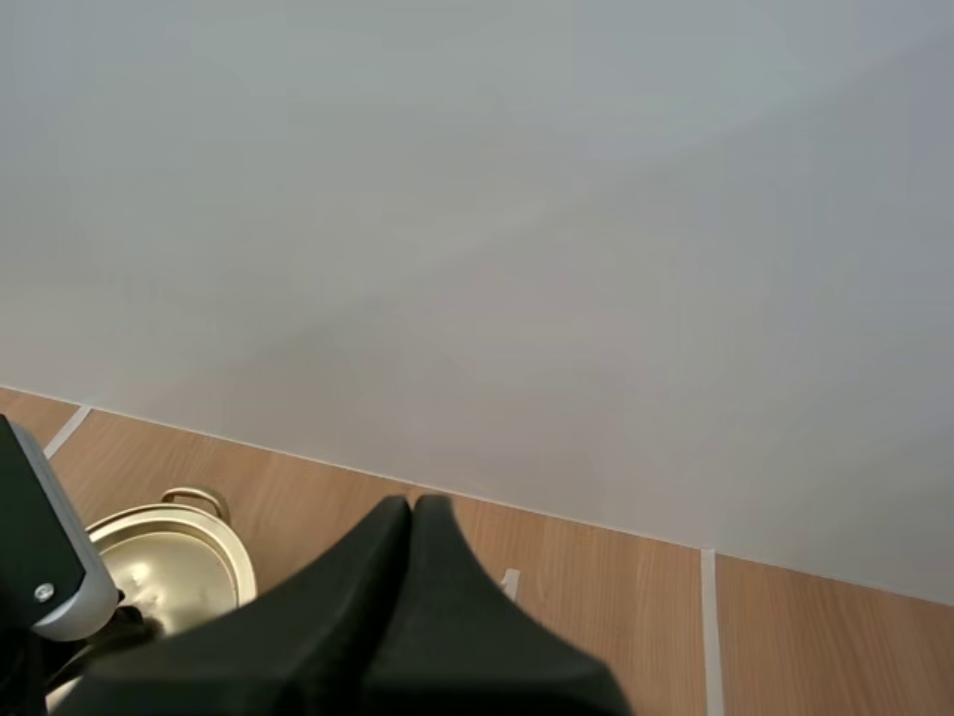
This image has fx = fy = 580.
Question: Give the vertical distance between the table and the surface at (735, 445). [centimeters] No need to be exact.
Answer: 14 centimeters

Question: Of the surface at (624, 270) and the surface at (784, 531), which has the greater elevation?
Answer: The surface at (624, 270)

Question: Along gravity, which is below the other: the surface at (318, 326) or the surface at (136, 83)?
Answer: The surface at (318, 326)

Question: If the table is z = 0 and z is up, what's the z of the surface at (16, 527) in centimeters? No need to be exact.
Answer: 26 centimeters

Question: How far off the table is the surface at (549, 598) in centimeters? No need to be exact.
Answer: 0 centimeters

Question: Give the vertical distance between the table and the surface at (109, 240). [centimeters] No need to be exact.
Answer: 22 centimeters

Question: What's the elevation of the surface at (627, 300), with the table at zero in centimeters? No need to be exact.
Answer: 25 centimeters

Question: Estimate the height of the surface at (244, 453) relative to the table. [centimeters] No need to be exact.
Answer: 0 centimeters

